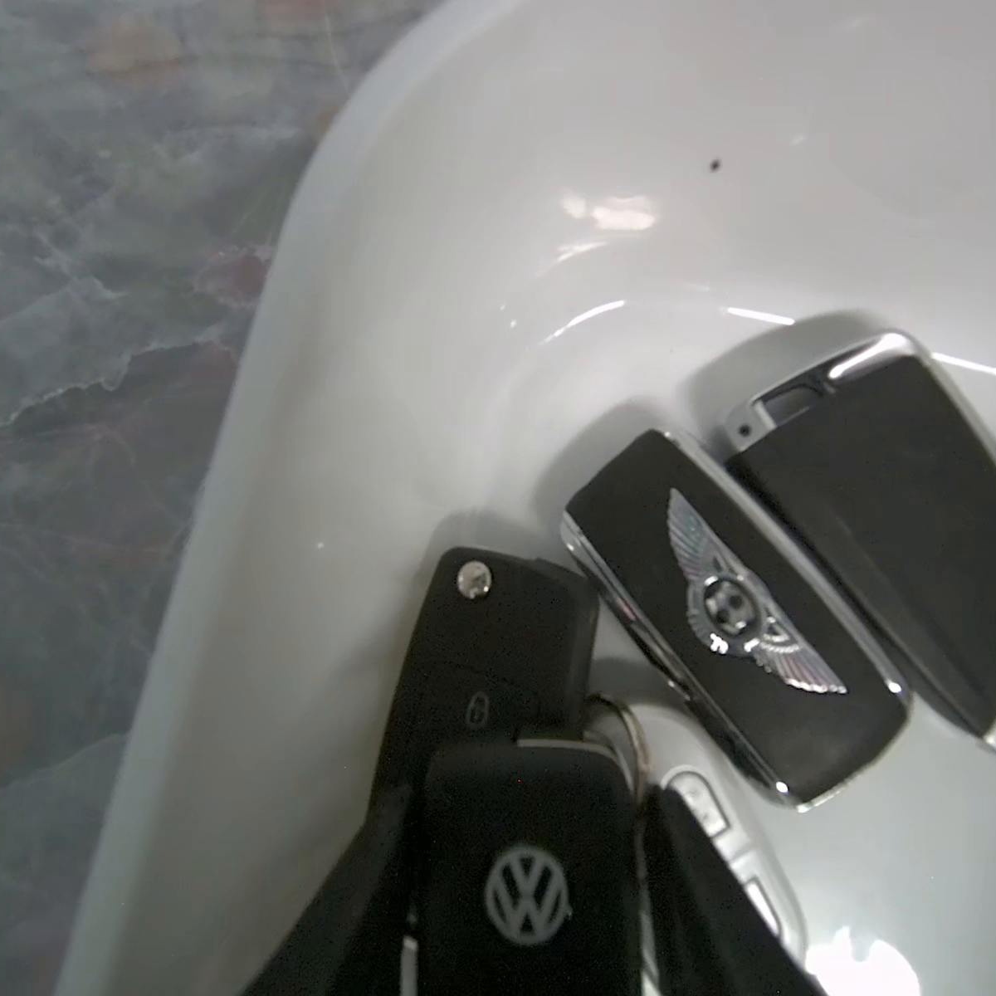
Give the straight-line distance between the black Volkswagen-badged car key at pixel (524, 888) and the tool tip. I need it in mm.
20 millimetres.
